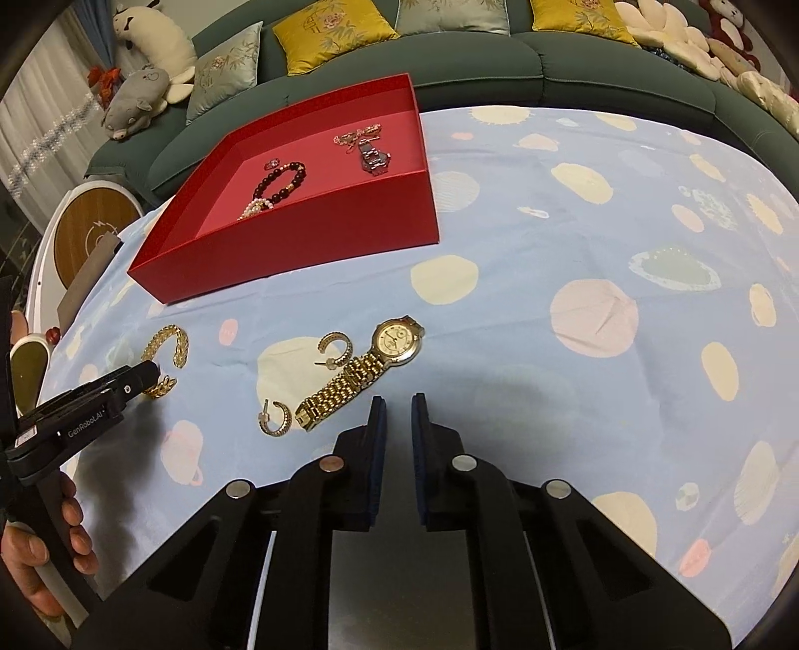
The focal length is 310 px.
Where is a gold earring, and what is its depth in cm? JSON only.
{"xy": [287, 414], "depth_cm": 13.7}
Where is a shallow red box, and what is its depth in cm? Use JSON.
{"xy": [342, 213], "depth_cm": 14.8}
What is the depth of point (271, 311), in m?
0.17
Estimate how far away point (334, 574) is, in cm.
9.3
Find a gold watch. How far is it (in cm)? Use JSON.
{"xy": [398, 337], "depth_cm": 14.3}
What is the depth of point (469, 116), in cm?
25.5
